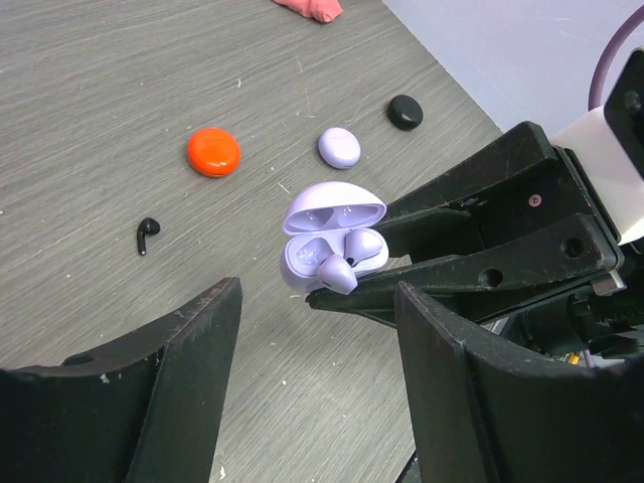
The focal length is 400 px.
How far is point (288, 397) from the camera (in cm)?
32.6
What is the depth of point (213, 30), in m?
0.45
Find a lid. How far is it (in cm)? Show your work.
Pixel: (332, 205)
Edges: (288, 211), (380, 200)
Span in the image = √((380 − 288)² + (211 − 200)²) = 93 px
True span ≈ 4.0 cm
Depth = focal length × true span / span in the image = 400 × 4.0 / 93 = 17.2 cm
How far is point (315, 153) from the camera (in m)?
0.44
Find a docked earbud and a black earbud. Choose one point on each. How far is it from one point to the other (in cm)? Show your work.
Docked earbud: pixel (363, 244), depth ≈ 16.8 cm
Black earbud: pixel (148, 226), depth ≈ 32.7 cm
Offset in the image plane ≈ 16.3 cm
Depth offset = 32.7 − 16.8 = 15.9 cm
Straight-line distance = √(offset in the image plane² + depth offset²) = √(16.3² + 15.9²) = 22.8 cm
